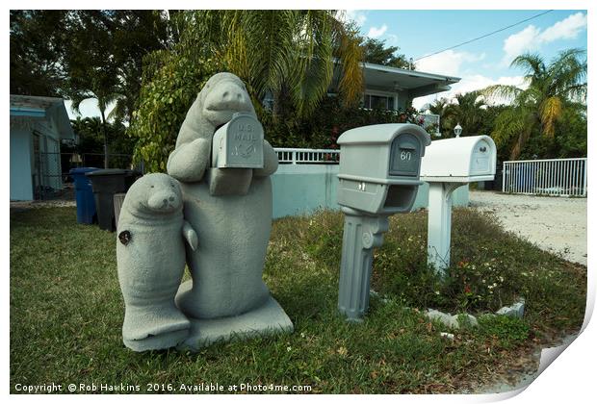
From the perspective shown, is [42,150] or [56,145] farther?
[56,145]

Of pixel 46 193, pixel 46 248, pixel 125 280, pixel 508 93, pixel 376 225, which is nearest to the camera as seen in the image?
pixel 125 280

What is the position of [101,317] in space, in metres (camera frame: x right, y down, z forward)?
(-1.37, 0.80, 2.55)

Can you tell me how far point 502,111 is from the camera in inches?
207

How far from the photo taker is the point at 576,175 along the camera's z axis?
288 centimetres

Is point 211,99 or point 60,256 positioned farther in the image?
point 60,256

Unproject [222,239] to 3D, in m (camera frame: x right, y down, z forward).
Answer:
(-0.43, 0.21, 2.11)

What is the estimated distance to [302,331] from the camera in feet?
7.64

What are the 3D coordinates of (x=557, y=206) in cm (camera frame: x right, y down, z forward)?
(254, 4, 362)

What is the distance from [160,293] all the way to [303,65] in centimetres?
322

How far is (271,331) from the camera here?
225 centimetres

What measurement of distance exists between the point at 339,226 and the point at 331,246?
483 mm

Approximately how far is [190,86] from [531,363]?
167 inches

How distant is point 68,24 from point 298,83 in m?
2.60

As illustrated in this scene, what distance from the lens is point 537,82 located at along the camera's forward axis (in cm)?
314

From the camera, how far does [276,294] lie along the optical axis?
2.97 metres

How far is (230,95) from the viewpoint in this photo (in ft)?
6.62

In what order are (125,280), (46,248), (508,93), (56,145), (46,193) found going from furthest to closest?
(56,145), (46,193), (46,248), (508,93), (125,280)

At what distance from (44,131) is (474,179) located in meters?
6.32

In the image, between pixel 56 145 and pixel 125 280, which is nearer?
pixel 125 280

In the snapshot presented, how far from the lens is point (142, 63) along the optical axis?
21.3ft

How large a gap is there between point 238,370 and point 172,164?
3.84 ft

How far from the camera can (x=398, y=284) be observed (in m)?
2.96
